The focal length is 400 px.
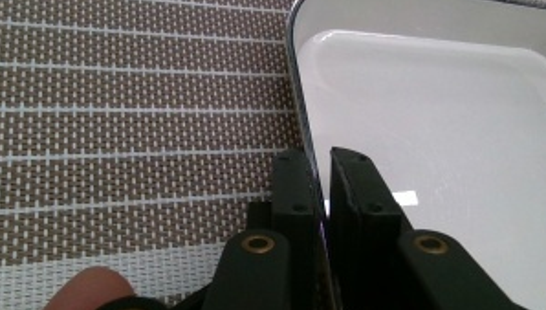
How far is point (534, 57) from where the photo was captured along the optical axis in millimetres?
174

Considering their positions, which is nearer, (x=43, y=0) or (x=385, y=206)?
(x=385, y=206)

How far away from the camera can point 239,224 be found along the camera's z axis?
4.26 inches

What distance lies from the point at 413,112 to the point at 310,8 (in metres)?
0.049

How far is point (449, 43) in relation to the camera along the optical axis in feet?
0.532

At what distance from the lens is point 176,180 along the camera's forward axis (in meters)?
0.107

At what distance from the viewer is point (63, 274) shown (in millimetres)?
91

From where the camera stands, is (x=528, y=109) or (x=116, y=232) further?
(x=528, y=109)

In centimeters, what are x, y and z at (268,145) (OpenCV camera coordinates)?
(-0.1, -0.3, 12.0)

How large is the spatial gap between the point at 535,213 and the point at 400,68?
0.230 ft

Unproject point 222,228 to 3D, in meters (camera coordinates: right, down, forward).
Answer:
(-0.013, 0.020, 0.106)

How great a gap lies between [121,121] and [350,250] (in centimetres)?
7.1

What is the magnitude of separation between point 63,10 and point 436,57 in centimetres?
13.1

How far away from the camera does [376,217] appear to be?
7.0 cm

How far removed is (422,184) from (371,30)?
6.0 centimetres

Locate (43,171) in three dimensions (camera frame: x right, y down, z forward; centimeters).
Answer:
(-5.6, 0.4, 9.8)

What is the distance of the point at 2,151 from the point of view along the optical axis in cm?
9.7

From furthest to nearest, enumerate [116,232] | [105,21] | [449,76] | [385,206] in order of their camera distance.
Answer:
[449,76] → [105,21] → [116,232] → [385,206]

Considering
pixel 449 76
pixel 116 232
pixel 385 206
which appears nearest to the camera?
pixel 385 206

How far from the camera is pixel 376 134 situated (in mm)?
124

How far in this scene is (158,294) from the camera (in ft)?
0.314

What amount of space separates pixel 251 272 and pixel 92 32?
9.0 centimetres
